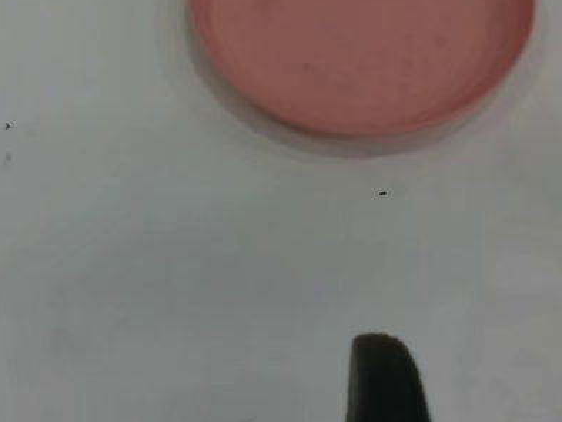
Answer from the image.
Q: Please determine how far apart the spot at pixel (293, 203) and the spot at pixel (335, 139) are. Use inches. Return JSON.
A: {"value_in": 1.8}
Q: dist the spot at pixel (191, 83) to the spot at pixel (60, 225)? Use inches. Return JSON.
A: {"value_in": 4.5}
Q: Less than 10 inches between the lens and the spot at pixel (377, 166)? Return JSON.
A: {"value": false}
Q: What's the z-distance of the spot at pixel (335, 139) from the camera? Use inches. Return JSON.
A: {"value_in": 19.3}
